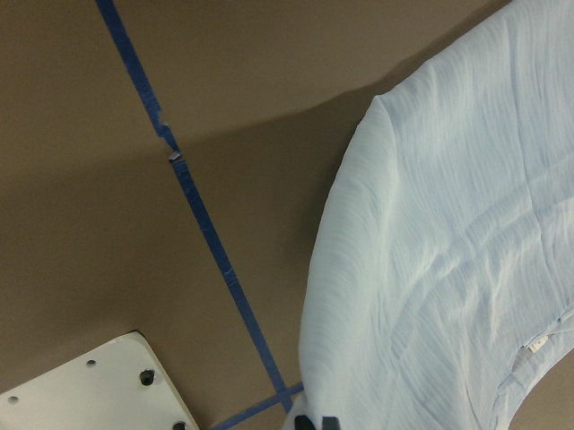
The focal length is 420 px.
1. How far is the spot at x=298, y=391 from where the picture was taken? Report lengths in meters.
Roughly 0.387 meters.
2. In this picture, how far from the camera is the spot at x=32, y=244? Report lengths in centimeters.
28.8 centimeters, roughly.
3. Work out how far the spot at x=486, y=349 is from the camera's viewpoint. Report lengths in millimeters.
The camera is 436 millimeters from the spot at x=486, y=349.
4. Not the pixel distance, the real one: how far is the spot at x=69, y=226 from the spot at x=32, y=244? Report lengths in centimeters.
About 2.7 centimeters, straight-line.
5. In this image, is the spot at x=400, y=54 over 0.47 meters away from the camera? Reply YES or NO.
NO
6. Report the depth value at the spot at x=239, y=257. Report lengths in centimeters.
33.4 centimeters from the camera.
